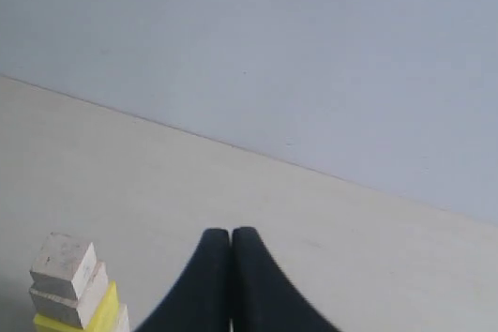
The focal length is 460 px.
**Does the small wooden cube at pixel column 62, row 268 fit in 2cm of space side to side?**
no

